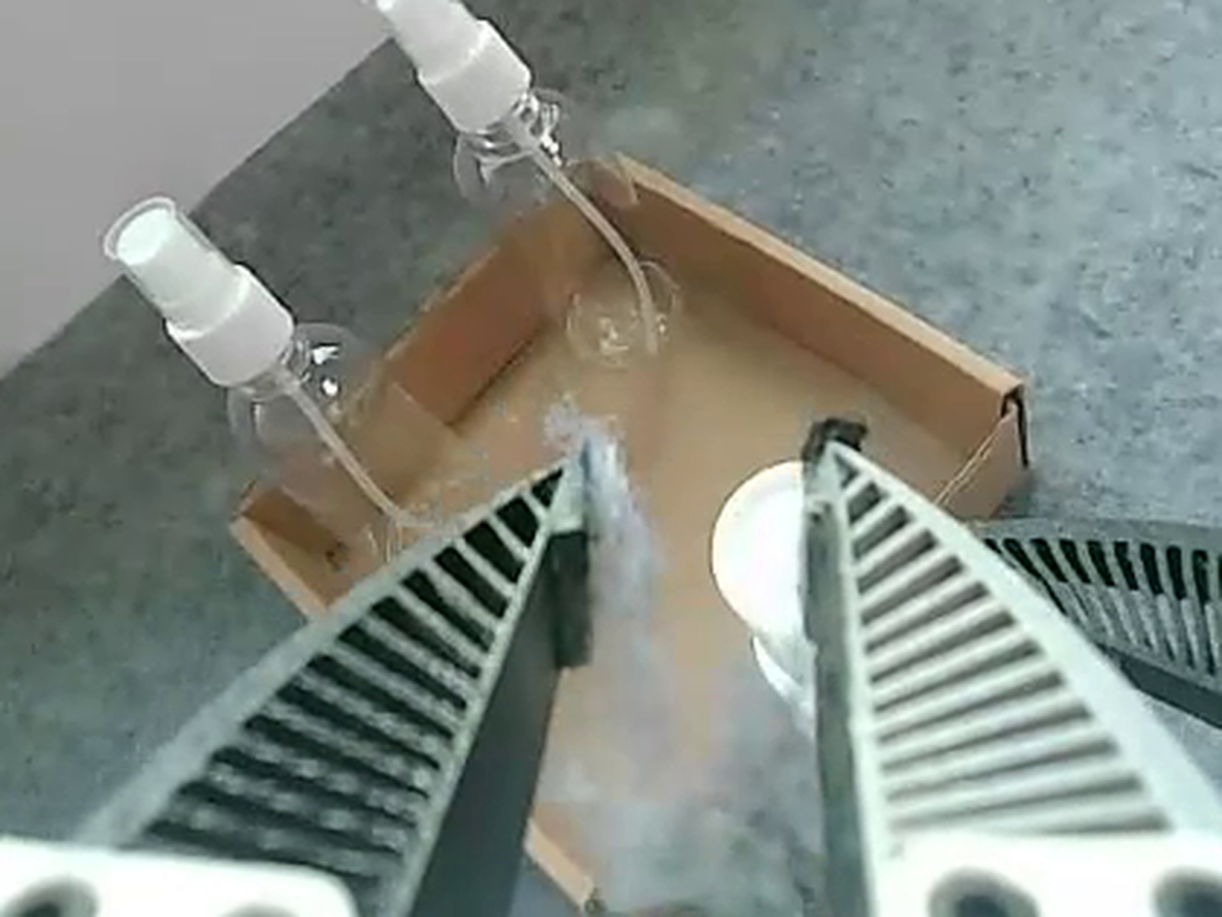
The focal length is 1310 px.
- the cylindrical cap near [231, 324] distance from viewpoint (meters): 0.286
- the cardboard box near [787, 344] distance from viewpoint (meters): 0.383
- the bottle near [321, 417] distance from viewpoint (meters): 0.317
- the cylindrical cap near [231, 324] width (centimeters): 1.8
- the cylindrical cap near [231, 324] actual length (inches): 1.8
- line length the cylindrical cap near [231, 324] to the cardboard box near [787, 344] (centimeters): 16.5
